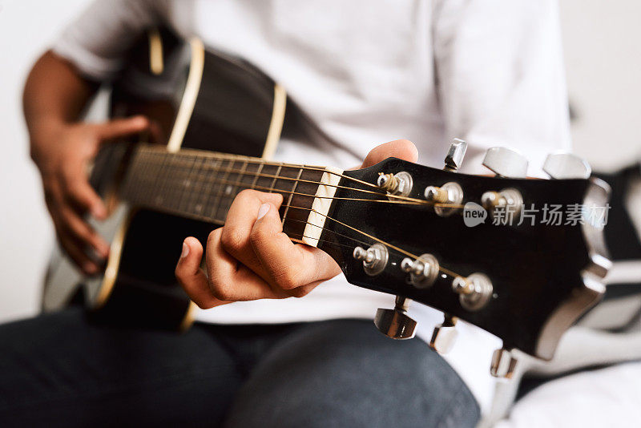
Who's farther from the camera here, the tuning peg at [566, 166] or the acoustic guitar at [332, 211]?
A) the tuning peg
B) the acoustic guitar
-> B
